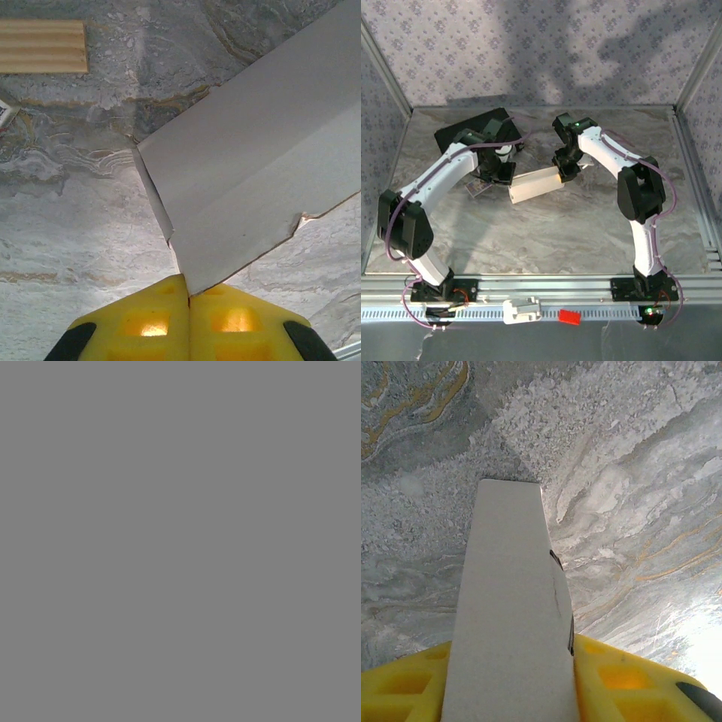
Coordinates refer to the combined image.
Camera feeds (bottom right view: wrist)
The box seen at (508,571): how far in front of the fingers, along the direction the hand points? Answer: Looks like 0.4 inches.
